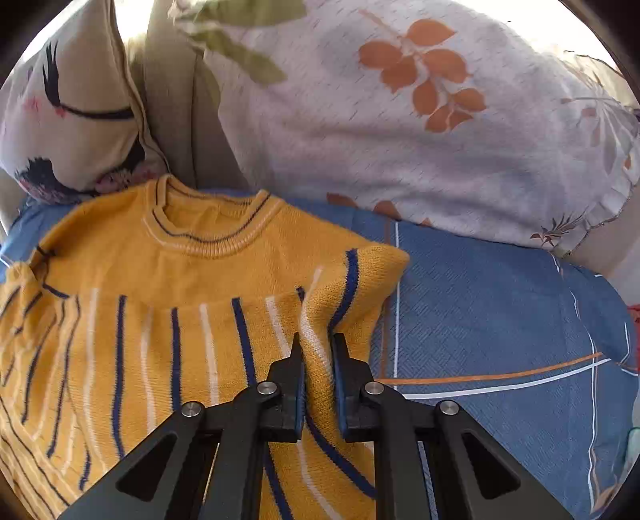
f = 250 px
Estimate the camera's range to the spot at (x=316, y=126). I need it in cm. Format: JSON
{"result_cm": 15.2}
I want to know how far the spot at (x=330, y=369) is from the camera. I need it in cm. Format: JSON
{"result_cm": 9.4}
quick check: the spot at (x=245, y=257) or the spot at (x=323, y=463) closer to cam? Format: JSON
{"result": "spot at (x=323, y=463)"}
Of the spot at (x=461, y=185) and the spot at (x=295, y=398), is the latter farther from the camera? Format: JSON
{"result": false}
